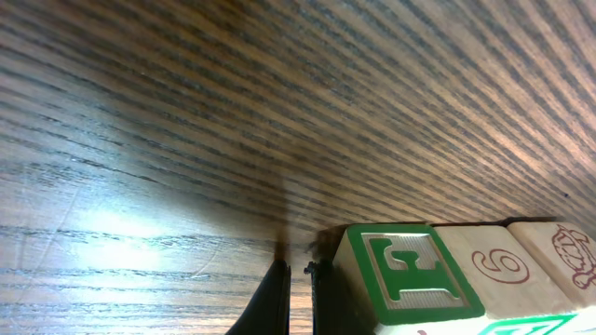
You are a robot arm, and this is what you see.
Q: Order the spot at pixel x=97, y=310 and the spot at pixel x=221, y=43 by distance to the camera: which is closest?
1: the spot at pixel x=221, y=43
2: the spot at pixel x=97, y=310
A: 1
Q: Give an estimate of the distance between the spot at pixel x=331, y=195 and the spot at pixel x=434, y=315.
1: 4 cm
2: 15 cm
3: 8 cm
4: 2 cm
A: 1
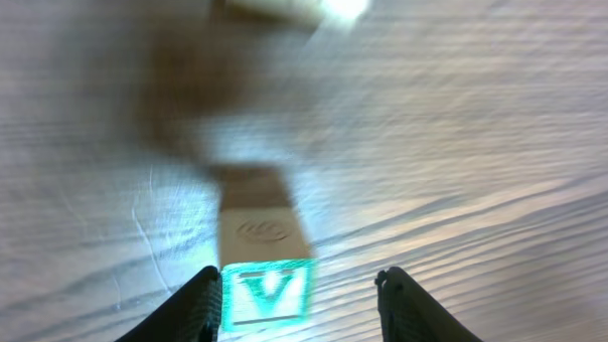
Q: Order the spot at pixel x=454, y=281 and the spot at pixel x=20, y=204 by distance to the camera: which is closest?
1: the spot at pixel x=20, y=204
2: the spot at pixel x=454, y=281
A: 1
Q: Give an estimate of the distance between the spot at pixel x=454, y=281 and the spot at pixel x=142, y=66.
1: 42 cm
2: 27 cm
3: 17 cm
4: 11 cm
A: 3
